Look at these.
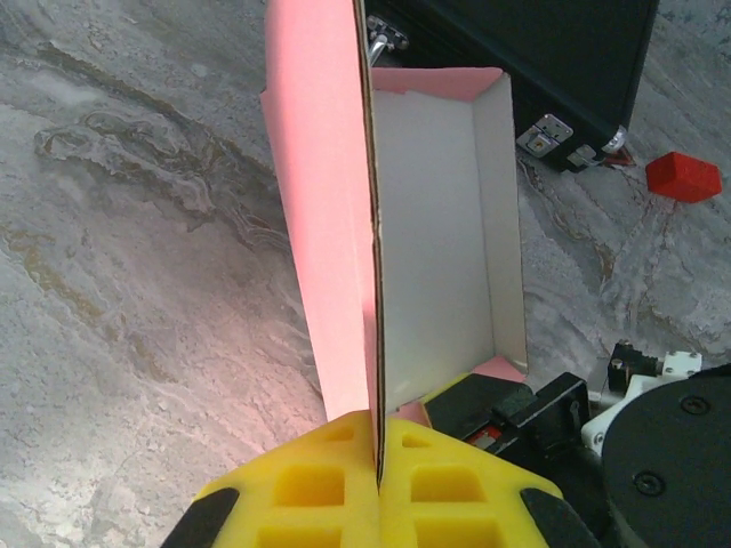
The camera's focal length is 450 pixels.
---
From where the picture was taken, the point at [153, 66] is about 29cm away.
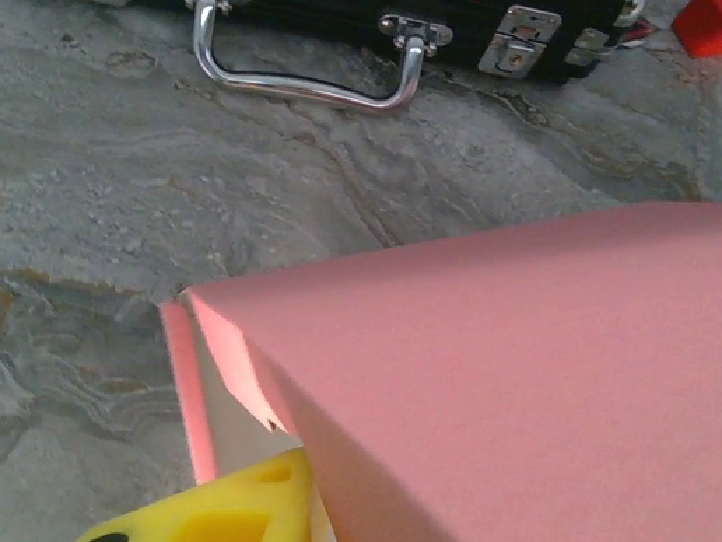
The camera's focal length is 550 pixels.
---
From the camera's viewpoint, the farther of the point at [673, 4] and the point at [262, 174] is the point at [673, 4].
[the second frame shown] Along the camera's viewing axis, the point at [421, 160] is 26cm out.
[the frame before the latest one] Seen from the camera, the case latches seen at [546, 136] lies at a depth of 35cm.
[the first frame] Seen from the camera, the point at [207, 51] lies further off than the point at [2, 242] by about 7cm.
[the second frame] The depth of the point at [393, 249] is 21cm.
